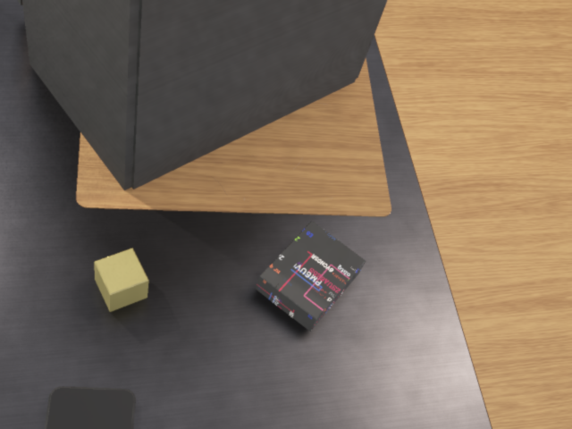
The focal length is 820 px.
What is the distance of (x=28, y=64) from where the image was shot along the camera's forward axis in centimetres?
89.4

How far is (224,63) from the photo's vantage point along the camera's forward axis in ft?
2.480

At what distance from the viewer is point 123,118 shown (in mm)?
737

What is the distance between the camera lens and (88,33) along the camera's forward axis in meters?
0.714

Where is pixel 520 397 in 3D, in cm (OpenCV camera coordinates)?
(47.7, 37.2, 164.1)

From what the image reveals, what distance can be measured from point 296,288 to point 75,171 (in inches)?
10.09

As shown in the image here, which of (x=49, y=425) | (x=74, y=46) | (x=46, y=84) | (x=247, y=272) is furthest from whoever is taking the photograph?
(x=46, y=84)

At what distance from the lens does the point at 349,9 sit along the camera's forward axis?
824 millimetres

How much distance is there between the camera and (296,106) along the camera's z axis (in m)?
0.919

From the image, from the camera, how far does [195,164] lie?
86.2cm

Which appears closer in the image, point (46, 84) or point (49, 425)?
point (49, 425)

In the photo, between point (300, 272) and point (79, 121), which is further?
point (79, 121)

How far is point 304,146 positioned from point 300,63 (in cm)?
9.9

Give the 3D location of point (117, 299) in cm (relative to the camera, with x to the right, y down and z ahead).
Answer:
(-15.2, 7.7, 74.5)

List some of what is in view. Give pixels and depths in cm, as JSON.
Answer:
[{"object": "box", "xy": [310, 275], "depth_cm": 78.5}, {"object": "block", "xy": [121, 280], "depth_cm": 73.8}]

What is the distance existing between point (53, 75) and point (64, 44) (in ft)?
0.261

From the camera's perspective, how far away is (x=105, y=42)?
2.269 feet

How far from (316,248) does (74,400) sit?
0.869 ft
